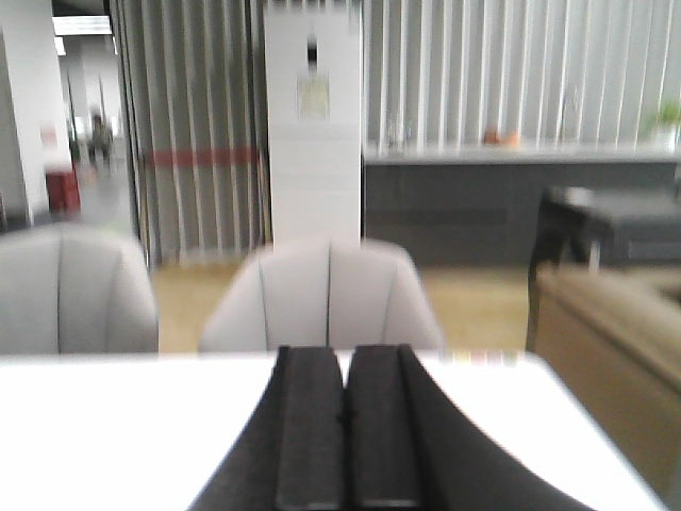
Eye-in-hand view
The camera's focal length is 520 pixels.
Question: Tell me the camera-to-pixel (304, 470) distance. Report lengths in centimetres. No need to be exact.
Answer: 8 centimetres

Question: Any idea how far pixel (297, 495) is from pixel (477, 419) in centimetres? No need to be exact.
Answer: 75 centimetres

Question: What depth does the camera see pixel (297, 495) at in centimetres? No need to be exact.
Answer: 7 centimetres

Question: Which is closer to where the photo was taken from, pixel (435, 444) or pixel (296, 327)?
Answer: pixel (435, 444)

